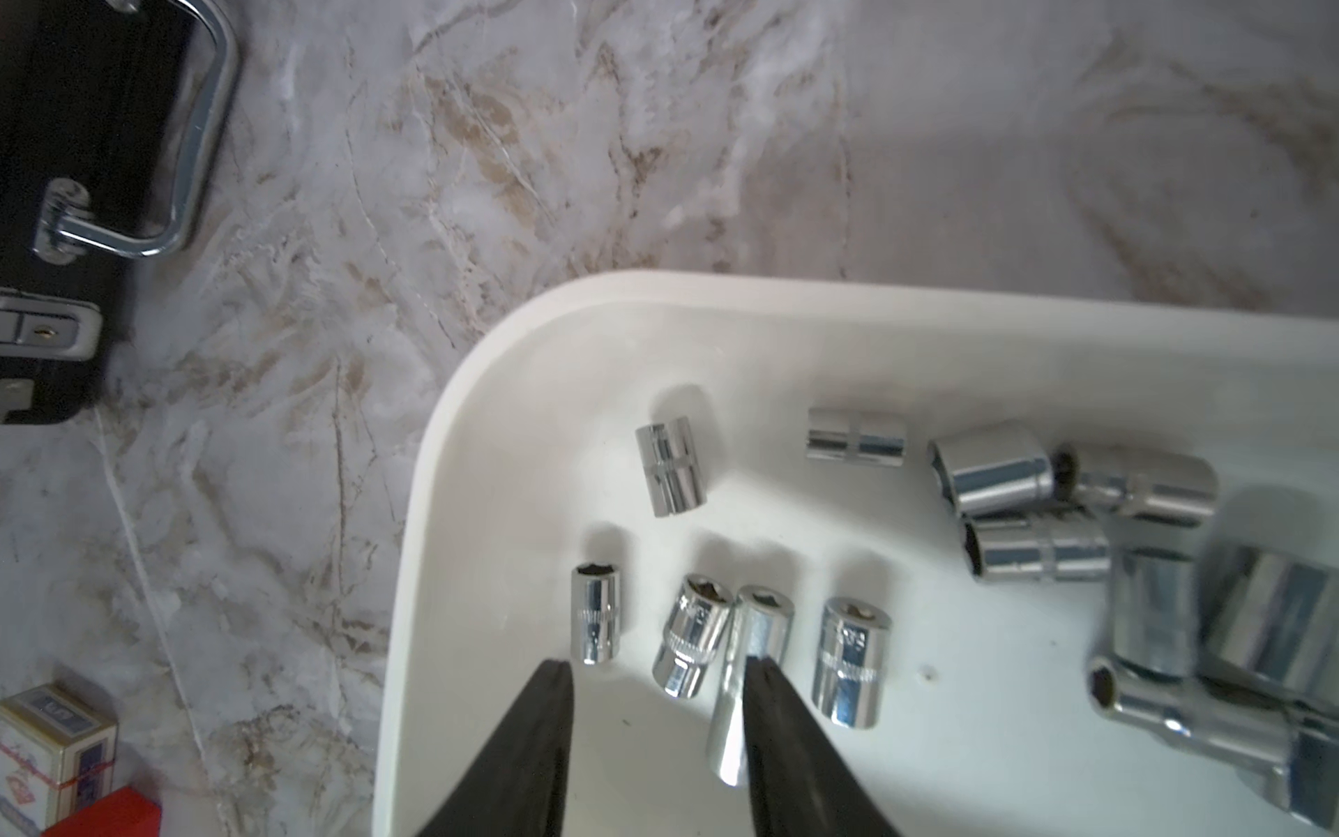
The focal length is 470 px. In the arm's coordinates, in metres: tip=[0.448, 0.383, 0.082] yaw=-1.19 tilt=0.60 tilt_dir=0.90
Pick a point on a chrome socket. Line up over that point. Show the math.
Chrome socket: pixel (699, 614)
Spot straight below the gripper: (711, 608)
Error right in the image ~ -0.004 m
Error up in the image ~ -0.002 m
Image right, in the arm's axes = (cos(yaw), sin(yaw)) = (cos(-1.19), sin(-1.19)) = (0.372, -0.928)
Image up, in the arm's axes = (-sin(yaw), cos(yaw)) = (0.928, 0.372)
Move = error right * image right + error up * image up = -0.004 * (0.372, -0.928) + (-0.002) * (0.928, 0.372) = (-0.003, 0.003) m
New position = tip + move = (0.448, 0.383) + (-0.003, 0.003) = (0.445, 0.386) m
Length of the move = sqrt((-0.003)**2 + 0.003**2) = 0.004 m
Lined up before moving (within 0.02 m)? 0.004 < 0.02, so yes
